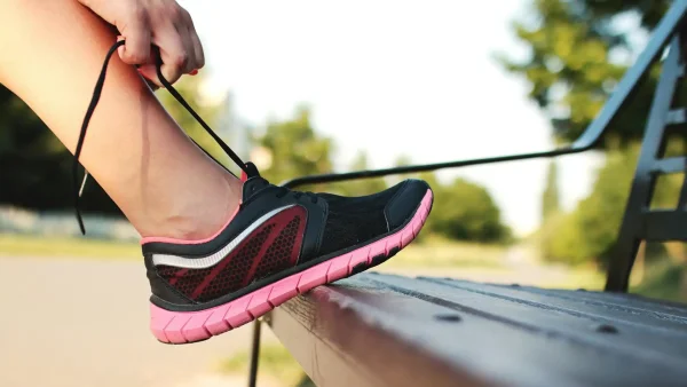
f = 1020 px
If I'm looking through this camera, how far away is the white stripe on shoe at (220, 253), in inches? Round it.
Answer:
33 in
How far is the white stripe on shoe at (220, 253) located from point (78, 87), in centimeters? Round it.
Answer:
18 cm
